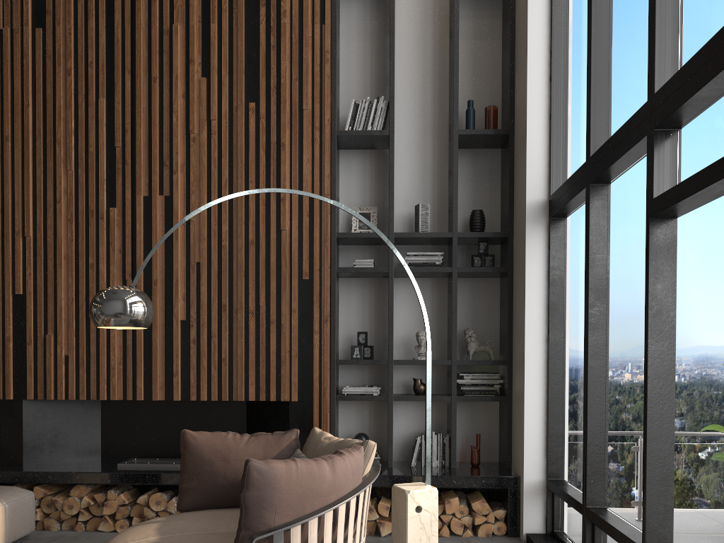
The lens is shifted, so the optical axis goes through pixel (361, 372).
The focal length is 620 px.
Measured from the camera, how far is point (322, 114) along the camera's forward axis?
482 centimetres

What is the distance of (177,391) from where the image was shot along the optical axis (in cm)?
486

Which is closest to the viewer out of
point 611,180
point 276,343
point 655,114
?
point 655,114

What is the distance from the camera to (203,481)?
3.76m

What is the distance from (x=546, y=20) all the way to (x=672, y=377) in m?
3.07

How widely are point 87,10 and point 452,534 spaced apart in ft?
16.4

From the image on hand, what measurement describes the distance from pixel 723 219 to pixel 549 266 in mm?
20220

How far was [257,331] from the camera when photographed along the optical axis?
487cm

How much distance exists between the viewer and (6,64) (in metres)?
4.87

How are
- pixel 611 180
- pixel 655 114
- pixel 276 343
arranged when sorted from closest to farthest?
1. pixel 655 114
2. pixel 611 180
3. pixel 276 343

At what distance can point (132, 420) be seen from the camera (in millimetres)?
5370

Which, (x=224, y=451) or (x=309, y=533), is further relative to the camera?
(x=224, y=451)

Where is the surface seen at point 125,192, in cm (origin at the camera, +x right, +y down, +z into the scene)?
(-187, -142, 488)

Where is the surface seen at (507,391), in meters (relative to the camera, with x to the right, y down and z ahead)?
(1.16, 0.15, 4.96)

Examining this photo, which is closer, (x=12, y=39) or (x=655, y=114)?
(x=655, y=114)

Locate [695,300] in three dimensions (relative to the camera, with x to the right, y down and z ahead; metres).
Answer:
(11.59, -2.48, 21.51)

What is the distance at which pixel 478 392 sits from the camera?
5057 mm

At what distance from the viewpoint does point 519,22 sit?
4764 mm

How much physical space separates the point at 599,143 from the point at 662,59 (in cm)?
86

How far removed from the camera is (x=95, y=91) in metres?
4.88

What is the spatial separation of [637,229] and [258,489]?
2.30 metres

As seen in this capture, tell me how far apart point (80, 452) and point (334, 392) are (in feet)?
7.38

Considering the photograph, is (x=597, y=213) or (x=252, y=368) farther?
(x=252, y=368)
